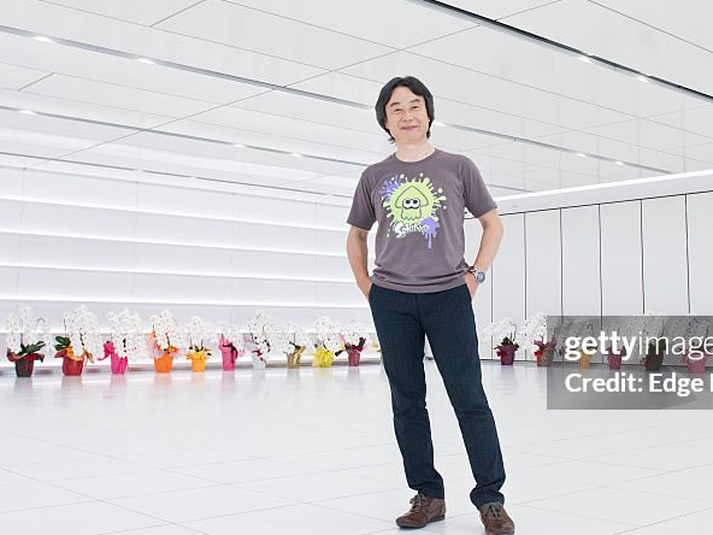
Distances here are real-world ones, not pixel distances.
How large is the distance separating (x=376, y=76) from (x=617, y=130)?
3.83 m

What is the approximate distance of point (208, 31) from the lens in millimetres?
7382

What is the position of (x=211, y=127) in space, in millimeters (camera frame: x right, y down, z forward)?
(-1794, -1751, 11123)

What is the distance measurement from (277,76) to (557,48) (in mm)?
2792

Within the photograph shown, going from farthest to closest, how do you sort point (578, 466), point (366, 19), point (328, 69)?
point (328, 69) → point (366, 19) → point (578, 466)

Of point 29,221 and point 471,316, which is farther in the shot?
point 29,221

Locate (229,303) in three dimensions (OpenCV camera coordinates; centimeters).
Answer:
(-233, 64, 1669)

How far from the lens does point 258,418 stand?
24.6ft

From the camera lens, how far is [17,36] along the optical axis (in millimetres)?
7701

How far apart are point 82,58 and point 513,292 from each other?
41.7 feet

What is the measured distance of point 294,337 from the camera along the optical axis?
16228 millimetres

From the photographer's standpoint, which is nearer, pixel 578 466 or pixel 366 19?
pixel 578 466

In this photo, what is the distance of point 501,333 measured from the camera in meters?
17.8

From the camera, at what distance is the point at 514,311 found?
1916 centimetres

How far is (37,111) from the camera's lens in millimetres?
10412

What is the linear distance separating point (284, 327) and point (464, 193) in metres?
12.5

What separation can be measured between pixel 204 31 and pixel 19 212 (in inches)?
323

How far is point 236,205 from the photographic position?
1699 centimetres

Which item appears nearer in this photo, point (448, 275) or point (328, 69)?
point (448, 275)

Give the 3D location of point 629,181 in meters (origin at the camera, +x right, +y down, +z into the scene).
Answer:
(4.69, -1.48, 14.88)

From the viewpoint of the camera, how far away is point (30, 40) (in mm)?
7789

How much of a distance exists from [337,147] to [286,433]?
648 centimetres

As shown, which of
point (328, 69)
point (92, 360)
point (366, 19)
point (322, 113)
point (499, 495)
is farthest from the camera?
point (92, 360)
